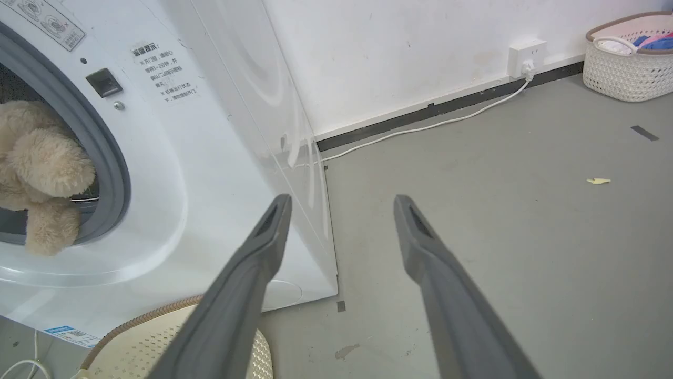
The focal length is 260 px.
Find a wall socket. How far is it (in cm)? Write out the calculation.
Position in the image: (529, 50)
Endpoints: (508, 62), (547, 53)
Apparent size = √((547 − 508)² + (62 − 53)²) = 40 px
Actual size ≈ 11.2 cm
Distance = focal length × actual size / apparent size = 260 × 11.2 / 40 = 72.8 cm
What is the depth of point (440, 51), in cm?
72.7
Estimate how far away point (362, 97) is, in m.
0.794
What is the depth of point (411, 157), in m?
0.758
